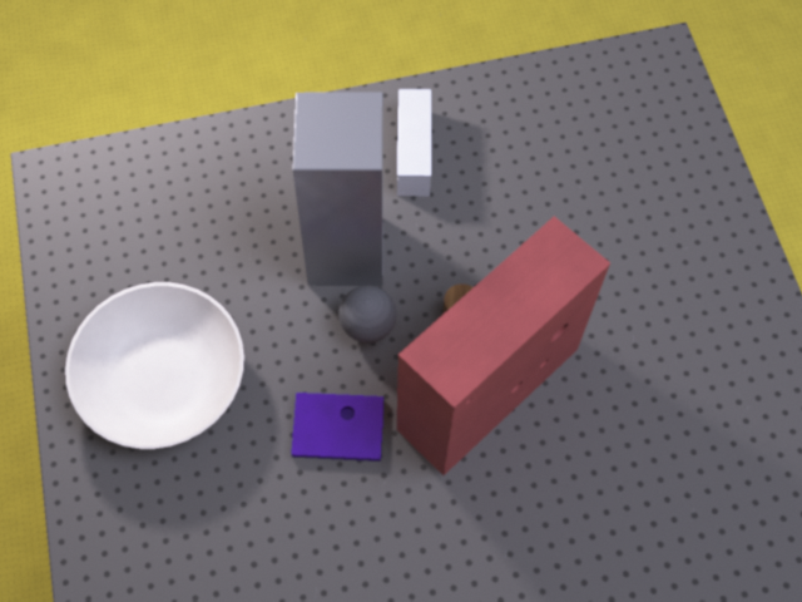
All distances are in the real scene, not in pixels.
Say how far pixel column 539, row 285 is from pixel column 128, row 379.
42.3 cm
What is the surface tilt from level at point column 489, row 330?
0°
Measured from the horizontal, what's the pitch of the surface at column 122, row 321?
42°
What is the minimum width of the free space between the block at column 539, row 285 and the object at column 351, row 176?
12.0 cm
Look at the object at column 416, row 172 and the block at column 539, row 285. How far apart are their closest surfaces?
16.3 cm
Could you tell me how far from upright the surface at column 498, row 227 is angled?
90°
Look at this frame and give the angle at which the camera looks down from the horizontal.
64°
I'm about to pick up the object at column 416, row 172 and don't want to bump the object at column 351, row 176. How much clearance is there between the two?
3.0 cm
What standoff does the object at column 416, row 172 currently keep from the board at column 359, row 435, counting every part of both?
23.0 cm
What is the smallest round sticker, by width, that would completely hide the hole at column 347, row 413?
1.4 cm
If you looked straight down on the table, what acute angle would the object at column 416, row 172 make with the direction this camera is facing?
1°
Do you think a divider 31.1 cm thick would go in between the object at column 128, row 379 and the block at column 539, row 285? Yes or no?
no
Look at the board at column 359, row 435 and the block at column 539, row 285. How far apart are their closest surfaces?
1.3 cm
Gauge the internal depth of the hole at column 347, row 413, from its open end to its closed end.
0.7 cm
